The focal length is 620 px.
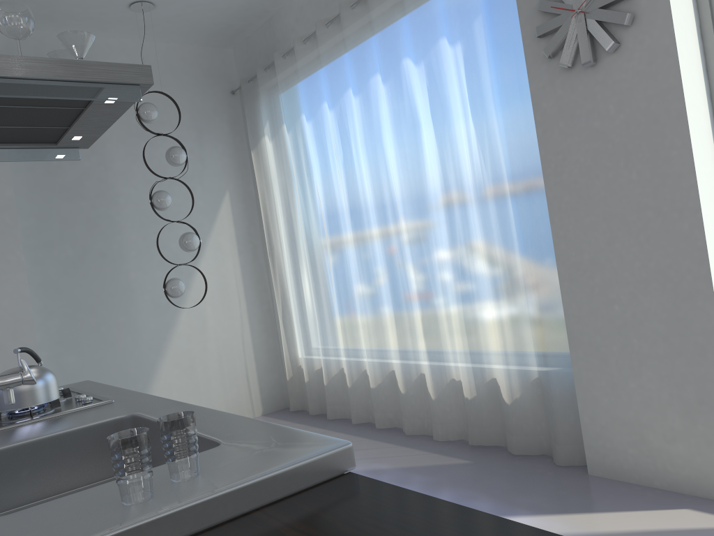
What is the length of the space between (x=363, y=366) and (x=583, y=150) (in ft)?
8.23

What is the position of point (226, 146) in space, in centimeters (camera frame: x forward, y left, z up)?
(585, 123, 114)

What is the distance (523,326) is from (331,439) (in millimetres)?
2490

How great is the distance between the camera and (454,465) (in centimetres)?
366

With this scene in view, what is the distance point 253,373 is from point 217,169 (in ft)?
6.32

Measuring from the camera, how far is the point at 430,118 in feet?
12.6

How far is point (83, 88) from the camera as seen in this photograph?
2.13m

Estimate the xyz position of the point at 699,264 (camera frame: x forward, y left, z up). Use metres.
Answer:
(2.65, -1.47, 0.02)

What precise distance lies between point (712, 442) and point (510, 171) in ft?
5.44

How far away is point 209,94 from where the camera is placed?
5785 mm

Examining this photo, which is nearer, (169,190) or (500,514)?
(500,514)

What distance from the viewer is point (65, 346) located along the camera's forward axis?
4863 millimetres

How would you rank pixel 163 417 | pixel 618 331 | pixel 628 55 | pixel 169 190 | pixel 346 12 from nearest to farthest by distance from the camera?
pixel 163 417 < pixel 628 55 < pixel 618 331 < pixel 346 12 < pixel 169 190

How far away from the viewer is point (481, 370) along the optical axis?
3.84 meters

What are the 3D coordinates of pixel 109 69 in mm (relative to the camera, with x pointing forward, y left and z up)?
(2173, 871, 697)

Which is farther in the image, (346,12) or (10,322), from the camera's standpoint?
(346,12)

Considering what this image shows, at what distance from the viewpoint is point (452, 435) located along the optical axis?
13.4 ft

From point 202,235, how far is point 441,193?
262cm

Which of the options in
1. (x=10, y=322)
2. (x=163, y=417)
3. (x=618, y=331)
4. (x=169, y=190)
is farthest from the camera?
(x=169, y=190)

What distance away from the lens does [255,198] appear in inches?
232

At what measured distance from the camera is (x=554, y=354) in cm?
335

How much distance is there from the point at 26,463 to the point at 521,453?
8.88 ft

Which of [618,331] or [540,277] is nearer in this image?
[618,331]
